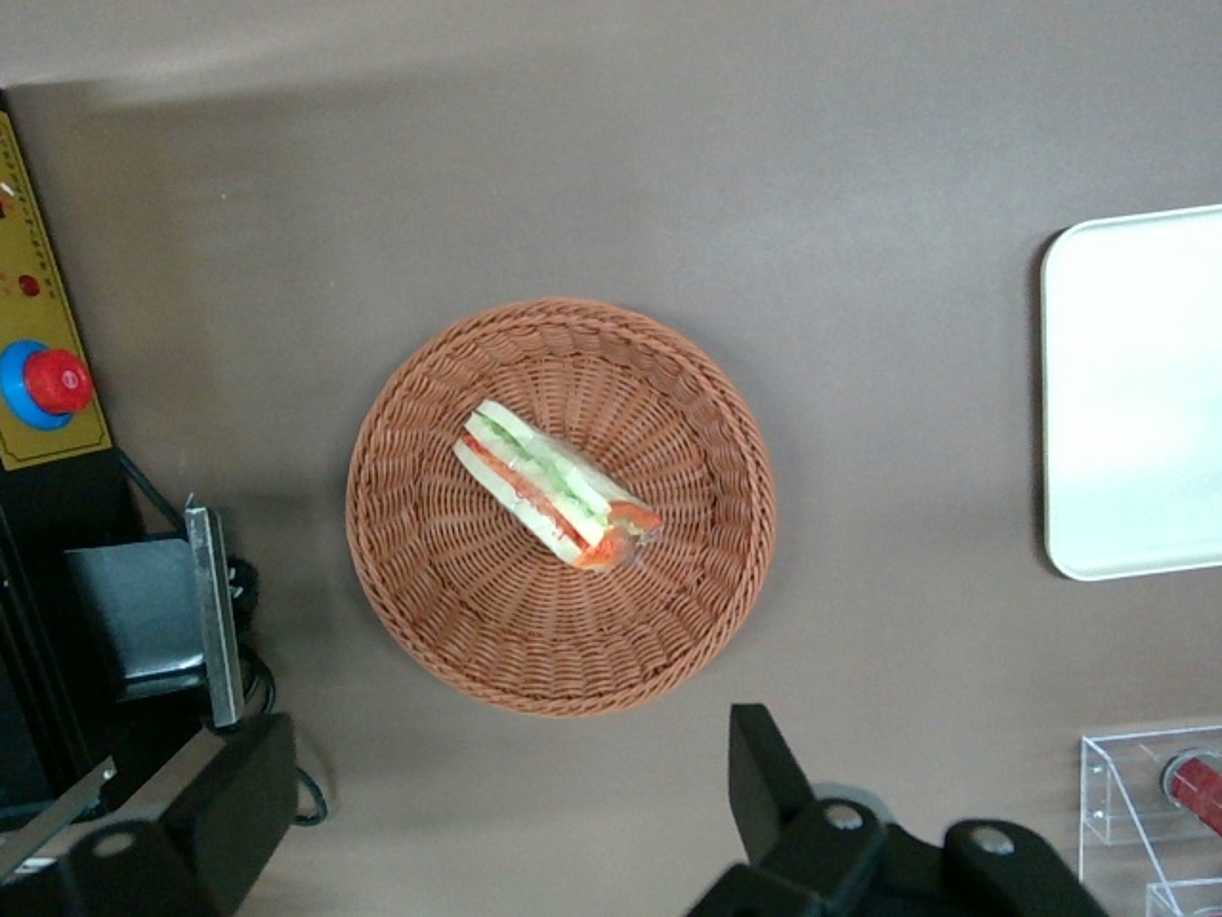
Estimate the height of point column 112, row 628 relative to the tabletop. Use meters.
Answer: 0.071
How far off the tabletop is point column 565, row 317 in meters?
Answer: 0.058
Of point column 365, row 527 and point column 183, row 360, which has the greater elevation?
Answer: point column 365, row 527
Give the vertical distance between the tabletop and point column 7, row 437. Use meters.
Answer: 0.103
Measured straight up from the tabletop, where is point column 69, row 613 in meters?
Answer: 0.095
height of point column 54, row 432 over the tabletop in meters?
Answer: 0.065
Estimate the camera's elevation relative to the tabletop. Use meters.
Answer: 0.548
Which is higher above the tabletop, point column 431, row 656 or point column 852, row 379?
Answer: point column 431, row 656
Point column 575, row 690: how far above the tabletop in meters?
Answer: 0.043
